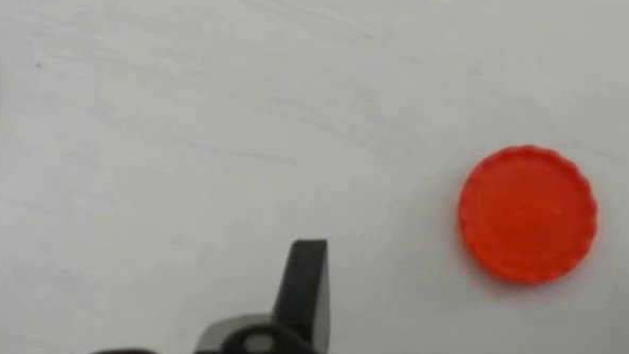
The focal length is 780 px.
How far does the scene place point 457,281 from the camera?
0.177m

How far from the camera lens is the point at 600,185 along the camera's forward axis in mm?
180

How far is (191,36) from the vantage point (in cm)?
19.3

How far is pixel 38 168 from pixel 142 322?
44 millimetres

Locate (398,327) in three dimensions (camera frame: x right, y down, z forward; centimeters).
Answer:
(1.9, 3.4, 17.6)

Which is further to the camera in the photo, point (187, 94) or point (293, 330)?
point (187, 94)

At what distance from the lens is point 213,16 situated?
194 millimetres

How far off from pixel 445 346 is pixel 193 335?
0.186ft

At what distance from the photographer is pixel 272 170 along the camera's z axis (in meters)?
0.185

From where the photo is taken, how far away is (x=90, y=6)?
0.642 ft

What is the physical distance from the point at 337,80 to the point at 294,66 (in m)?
0.011

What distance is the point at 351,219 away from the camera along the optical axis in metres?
0.181

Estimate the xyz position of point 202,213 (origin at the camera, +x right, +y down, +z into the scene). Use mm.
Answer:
(-26, 9, 184)

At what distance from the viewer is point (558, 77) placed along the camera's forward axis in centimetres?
18.6

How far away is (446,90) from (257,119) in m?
0.046

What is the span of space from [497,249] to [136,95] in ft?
0.305

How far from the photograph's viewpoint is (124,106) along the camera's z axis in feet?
0.623

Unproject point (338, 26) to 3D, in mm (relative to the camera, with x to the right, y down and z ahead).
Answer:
(6, -37, 191)

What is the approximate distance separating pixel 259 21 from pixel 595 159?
0.290 ft

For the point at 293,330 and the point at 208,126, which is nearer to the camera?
the point at 293,330
